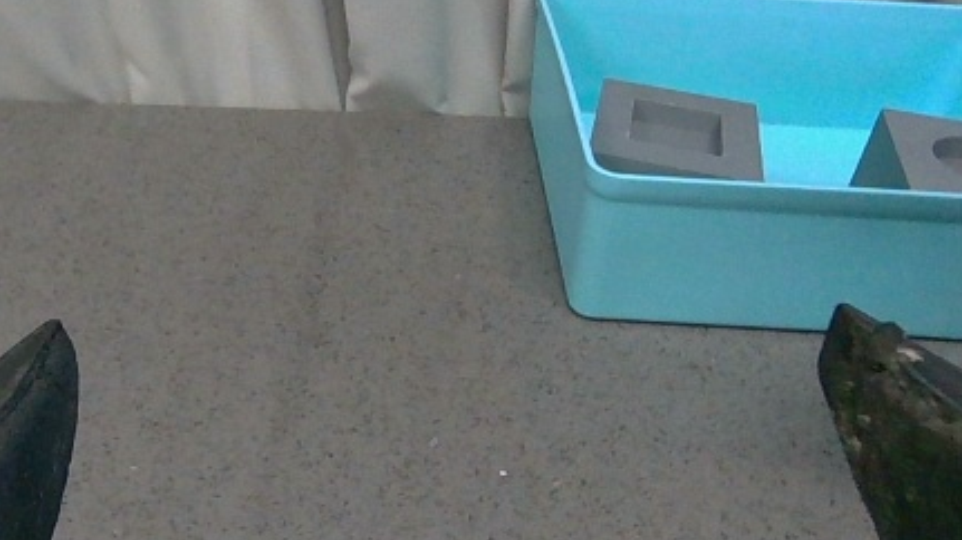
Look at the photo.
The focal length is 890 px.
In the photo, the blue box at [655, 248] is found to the right of the gripper.
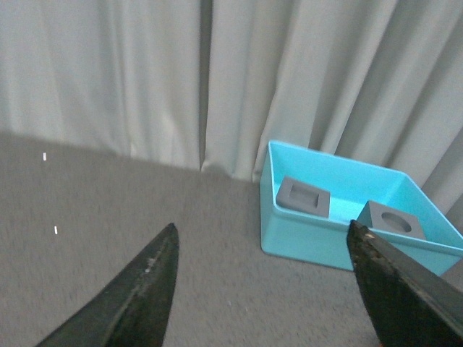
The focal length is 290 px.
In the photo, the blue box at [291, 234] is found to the right of the gripper.
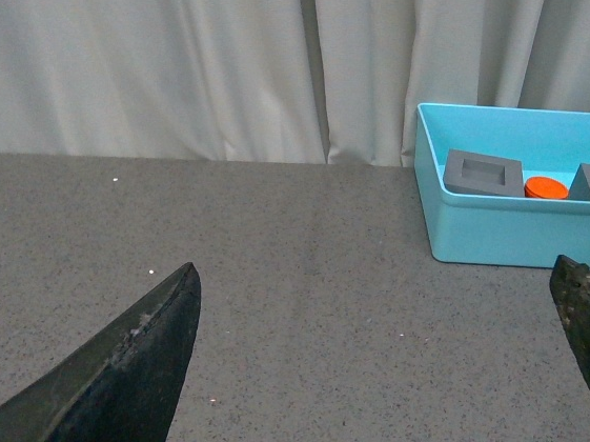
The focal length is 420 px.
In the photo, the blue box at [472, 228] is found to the right of the gripper.
